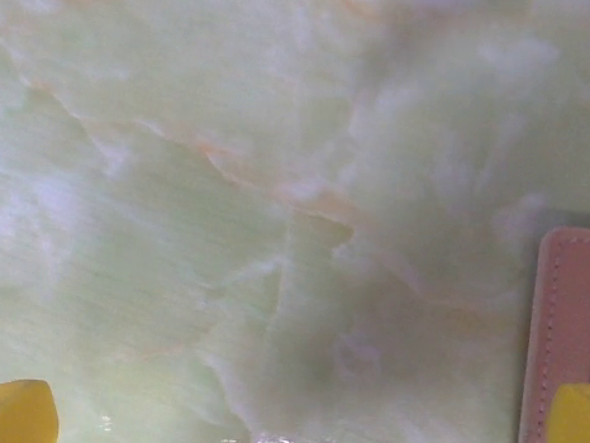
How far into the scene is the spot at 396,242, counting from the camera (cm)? 12 cm
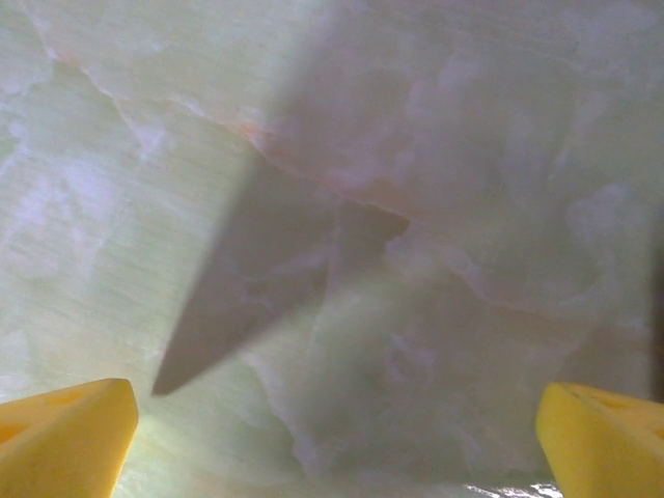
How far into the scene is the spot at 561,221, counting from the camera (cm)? 9 cm
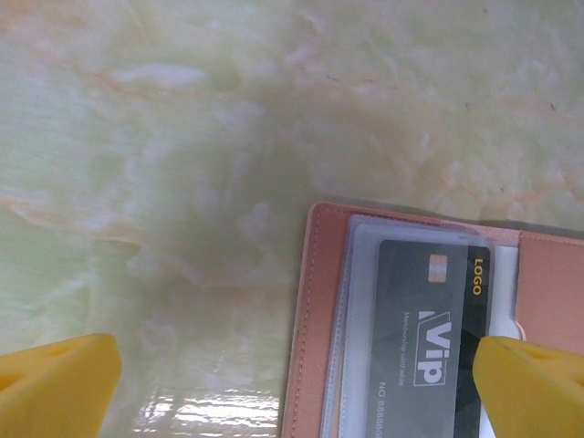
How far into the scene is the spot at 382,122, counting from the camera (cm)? 15 cm
